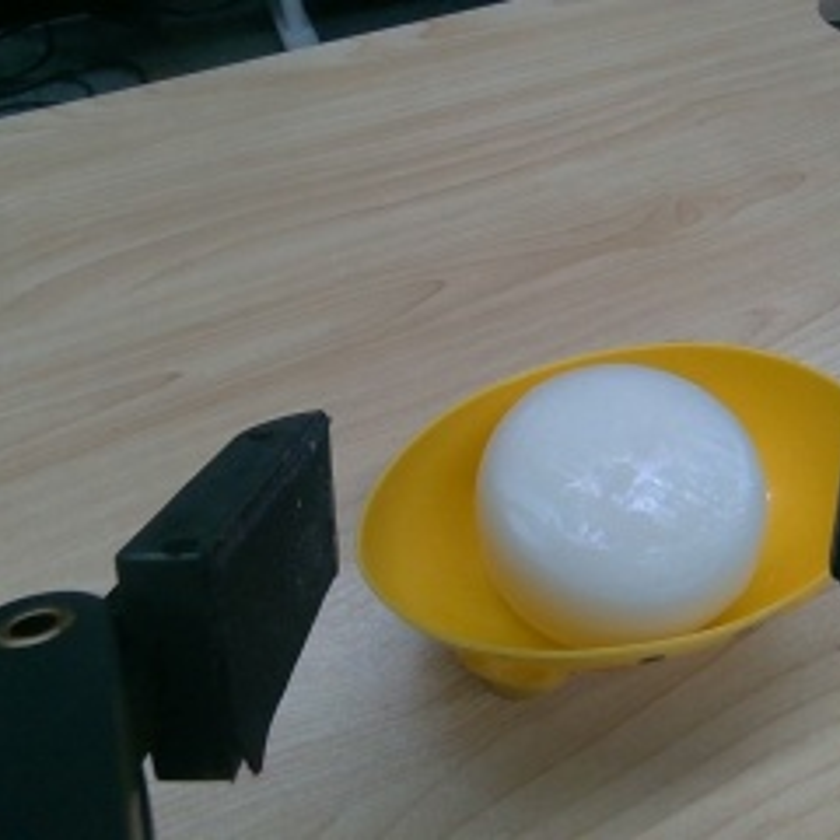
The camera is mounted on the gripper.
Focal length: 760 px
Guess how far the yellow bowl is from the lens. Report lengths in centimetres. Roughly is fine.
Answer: Approximately 18 cm.
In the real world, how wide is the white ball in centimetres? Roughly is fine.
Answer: Approximately 6 cm.
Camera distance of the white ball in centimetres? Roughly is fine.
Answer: Approximately 16 cm.
